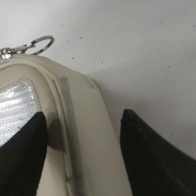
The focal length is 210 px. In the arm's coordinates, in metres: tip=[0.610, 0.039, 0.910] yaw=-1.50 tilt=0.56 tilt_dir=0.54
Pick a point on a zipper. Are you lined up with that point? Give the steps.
Zipper: pixel (6, 53)
Where the gripper would land: (112, 112)
Error right in the image: about -0.050 m
Error up in the image: about 0.047 m
Image right, in the arm's axes = (cos(yaw), sin(yaw)) = (cos(-1.50), sin(-1.50)) = (0.071, -0.997)
Image up, in the arm's axes = (-sin(yaw), cos(yaw)) = (0.997, 0.071)
Move = error right * image right + error up * image up = -0.050 * (0.071, -0.997) + 0.047 * (0.997, 0.071) = (0.043, 0.053) m
New position = tip + move = (0.610, 0.039) + (0.043, 0.053) = (0.653, 0.092) m
Distance to move = sqrt(0.043^2 + 0.053^2) = 0.068 m
Lined up (within 0.02 m)? 0.068 >= 0.02, so no
